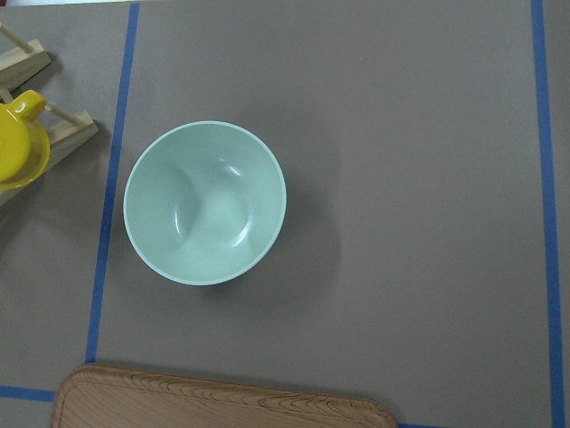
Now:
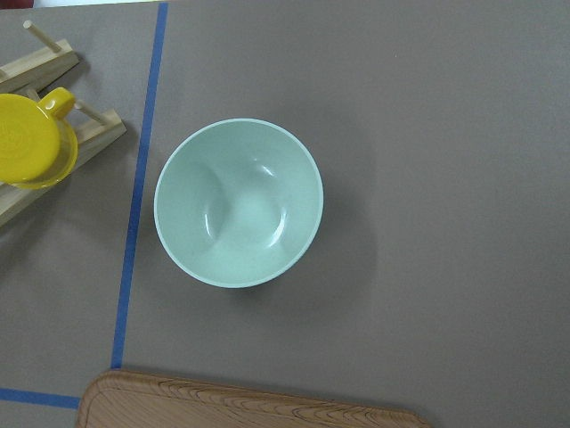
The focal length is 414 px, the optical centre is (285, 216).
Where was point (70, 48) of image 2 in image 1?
[42, 48]
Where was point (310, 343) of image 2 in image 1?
[276, 337]
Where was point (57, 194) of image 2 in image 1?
[31, 194]
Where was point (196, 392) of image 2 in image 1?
[167, 385]
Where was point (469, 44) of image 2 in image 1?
[431, 47]
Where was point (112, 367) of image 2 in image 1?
[86, 362]
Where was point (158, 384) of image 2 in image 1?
[131, 378]
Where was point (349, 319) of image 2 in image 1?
[314, 313]
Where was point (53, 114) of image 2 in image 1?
[24, 116]
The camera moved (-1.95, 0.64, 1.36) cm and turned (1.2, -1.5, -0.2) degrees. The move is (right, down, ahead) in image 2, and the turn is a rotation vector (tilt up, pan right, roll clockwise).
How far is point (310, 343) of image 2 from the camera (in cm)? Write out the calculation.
In image 1: (276, 337)
Lens distortion: small
Corrected for the turn = (276, 337) rotated by (-1.2, 1.5, 0.2) degrees = (286, 346)
Parallax in x = 286 - 310 = -24 px
Pixels from centre = 286 - 285 = 1 px
Depth = (focal length · move right - pixels from centre · move ahead) / parallax = (414 · (-1.95) - 1 · 1.36) / (-24) = (-807.3 - 1.36) / (-24) = -808.66 / (-24) = 33.7 cm
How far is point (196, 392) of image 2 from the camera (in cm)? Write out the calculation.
In image 1: (167, 385)
Lens distortion: small
Corrected for the turn = (167, 385) rotated by (-1.2, 1.5, 0.2) degrees = (177, 394)
Parallax in x = 177 - 196 = -19 px
Pixels from centre = 177 - 285 = -108 px
Depth = (focal length · move right - pixels from centre · move ahead) / parallax = (414 · (-1.95) - (-108) · 1.36) / (-19) = (-807.3 - (-146.88)) / (-19) = -660.42 / (-19) = 34.8 cm
